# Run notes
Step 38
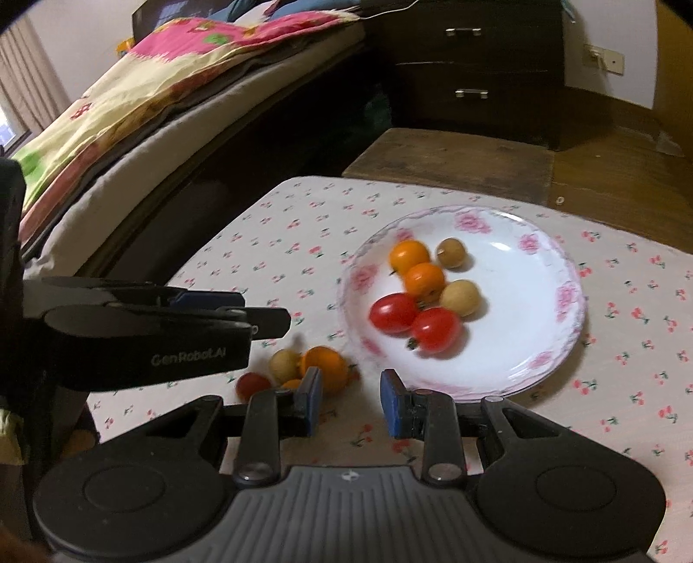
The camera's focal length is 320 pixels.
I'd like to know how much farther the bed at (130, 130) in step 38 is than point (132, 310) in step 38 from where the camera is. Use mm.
roughly 210 mm
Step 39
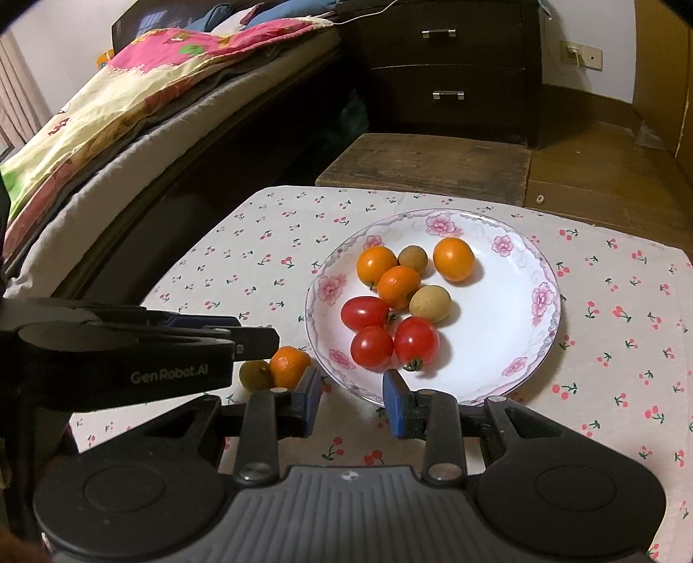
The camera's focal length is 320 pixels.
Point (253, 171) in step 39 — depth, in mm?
roughly 560 mm
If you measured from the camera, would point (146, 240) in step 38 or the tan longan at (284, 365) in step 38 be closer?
the tan longan at (284, 365) in step 38
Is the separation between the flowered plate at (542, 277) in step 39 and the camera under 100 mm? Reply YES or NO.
NO
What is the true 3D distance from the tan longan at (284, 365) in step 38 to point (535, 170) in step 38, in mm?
roughly 374 mm
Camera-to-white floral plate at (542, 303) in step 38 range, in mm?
roughly 217 mm
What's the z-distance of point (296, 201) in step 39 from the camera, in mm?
roughly 409 mm
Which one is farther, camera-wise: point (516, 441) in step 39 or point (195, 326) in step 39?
point (195, 326) in step 39
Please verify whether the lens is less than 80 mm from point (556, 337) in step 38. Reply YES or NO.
NO
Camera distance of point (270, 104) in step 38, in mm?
roughly 510 mm
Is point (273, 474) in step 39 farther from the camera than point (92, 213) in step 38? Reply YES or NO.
NO
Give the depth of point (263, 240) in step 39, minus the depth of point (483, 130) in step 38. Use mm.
-465 mm
